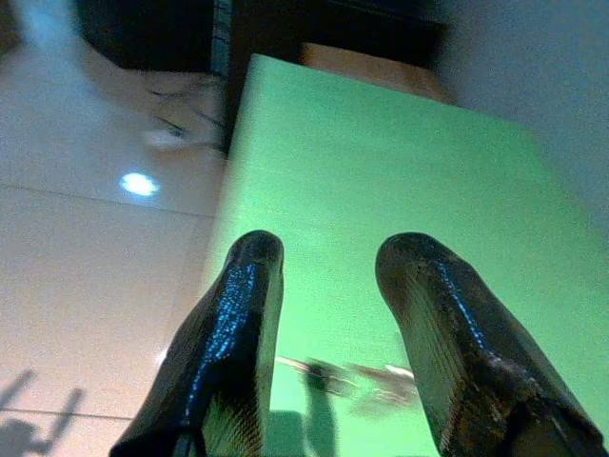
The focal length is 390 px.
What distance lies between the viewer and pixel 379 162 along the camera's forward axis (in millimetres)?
464

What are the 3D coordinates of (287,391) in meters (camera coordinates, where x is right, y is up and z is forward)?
(-0.012, -0.111, 0.258)

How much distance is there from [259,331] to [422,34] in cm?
100.0

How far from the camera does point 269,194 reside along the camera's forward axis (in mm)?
382

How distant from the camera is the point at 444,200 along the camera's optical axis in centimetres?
44.7

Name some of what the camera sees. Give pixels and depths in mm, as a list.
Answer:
- blurred keys (352, 375): 276 mm

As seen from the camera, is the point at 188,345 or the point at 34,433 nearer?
the point at 188,345

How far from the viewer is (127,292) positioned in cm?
86.3

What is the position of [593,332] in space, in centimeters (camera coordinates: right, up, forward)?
(27.3, -10.1, 36.4)

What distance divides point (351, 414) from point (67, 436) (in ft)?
2.22

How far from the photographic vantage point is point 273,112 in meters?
0.48

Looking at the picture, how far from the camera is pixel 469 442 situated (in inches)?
2.50

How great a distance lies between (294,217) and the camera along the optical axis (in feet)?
1.21

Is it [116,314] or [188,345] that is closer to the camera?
[188,345]

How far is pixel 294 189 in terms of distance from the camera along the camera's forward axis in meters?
0.40

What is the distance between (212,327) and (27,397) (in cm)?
87.3

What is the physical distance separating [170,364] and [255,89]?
1.616ft

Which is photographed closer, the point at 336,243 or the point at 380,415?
the point at 380,415
